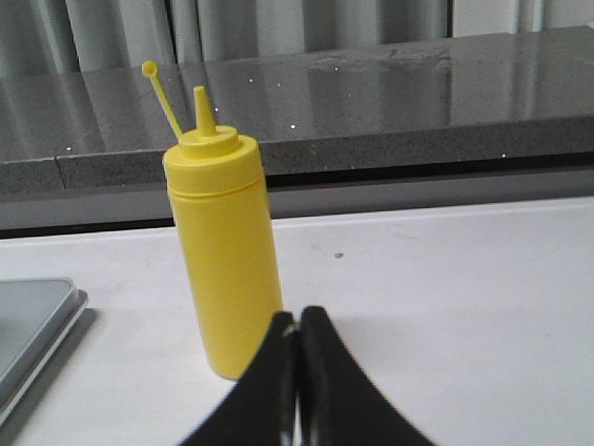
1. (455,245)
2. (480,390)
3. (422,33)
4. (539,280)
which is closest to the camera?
(480,390)

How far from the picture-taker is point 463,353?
0.380m

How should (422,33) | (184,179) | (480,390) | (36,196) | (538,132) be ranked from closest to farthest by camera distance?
(184,179) < (480,390) < (538,132) < (36,196) < (422,33)

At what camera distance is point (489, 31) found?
41.92 inches

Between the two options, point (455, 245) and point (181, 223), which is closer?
point (181, 223)

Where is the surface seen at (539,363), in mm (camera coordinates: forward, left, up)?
(364, -168, -97)

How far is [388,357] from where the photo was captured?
38.5 centimetres

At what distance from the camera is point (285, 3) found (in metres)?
1.090

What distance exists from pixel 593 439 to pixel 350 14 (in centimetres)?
99.9

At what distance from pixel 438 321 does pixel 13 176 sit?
0.484 metres

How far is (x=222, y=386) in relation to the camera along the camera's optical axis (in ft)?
1.233

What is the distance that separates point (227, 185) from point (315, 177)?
298 mm

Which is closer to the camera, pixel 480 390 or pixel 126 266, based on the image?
pixel 480 390

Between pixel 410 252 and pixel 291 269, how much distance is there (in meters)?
0.118

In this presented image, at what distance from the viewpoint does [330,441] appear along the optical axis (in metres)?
0.069

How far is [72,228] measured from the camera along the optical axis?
2.080 feet

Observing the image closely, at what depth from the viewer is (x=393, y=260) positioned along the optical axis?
19.72 inches

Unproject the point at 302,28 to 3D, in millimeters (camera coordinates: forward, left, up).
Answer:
(1095, -11, 414)

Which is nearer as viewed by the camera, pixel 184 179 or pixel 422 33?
pixel 184 179

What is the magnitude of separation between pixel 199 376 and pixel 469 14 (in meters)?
0.960

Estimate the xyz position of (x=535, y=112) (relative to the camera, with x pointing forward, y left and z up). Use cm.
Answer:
(56.6, -26.1, 12.1)

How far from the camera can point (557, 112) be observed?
1.833 ft

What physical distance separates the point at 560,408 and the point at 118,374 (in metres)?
0.307
